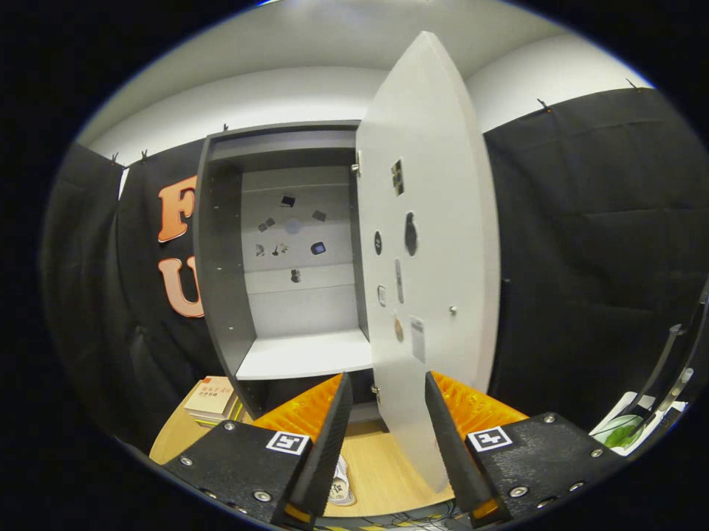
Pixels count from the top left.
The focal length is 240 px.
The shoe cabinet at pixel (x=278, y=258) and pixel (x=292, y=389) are 47.4 cm apart.
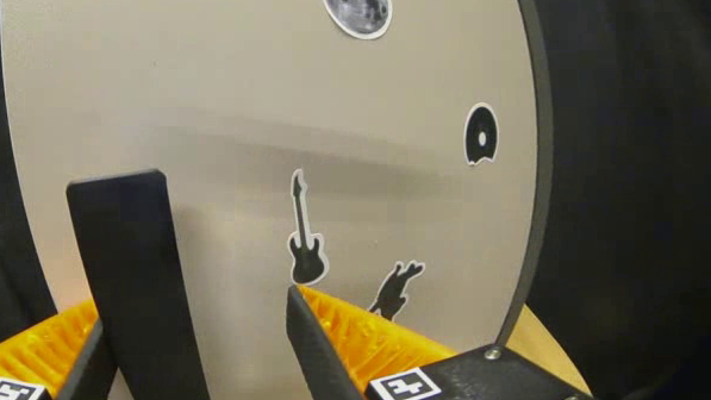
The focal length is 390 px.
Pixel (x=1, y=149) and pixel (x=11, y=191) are 12.0 cm apart.
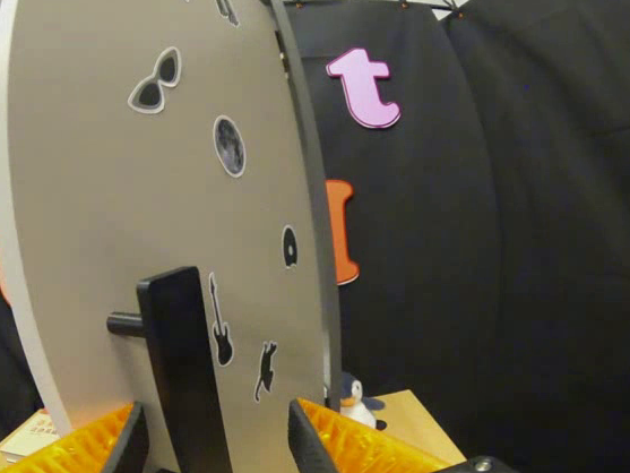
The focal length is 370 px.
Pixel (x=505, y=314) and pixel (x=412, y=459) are 107.2 cm apart.
